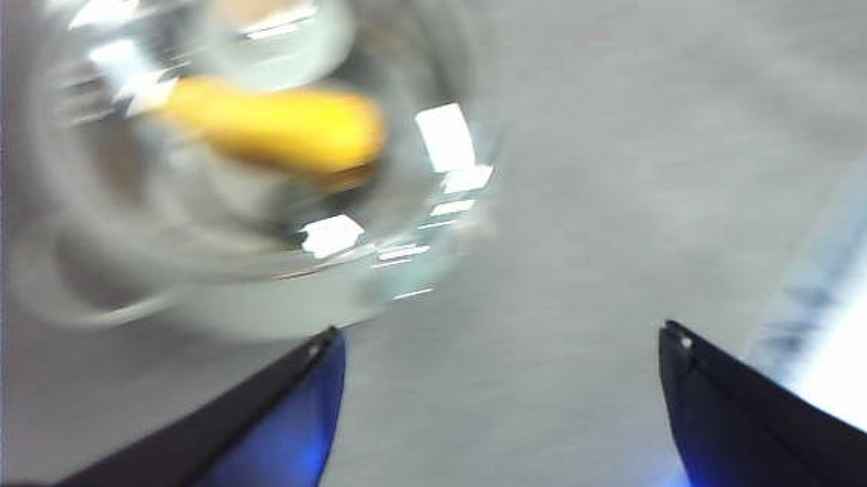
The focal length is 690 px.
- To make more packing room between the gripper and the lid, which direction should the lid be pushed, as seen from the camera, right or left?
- Left.
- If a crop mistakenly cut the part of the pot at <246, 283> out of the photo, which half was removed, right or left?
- Left.
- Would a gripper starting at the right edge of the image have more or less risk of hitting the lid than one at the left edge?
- Less.
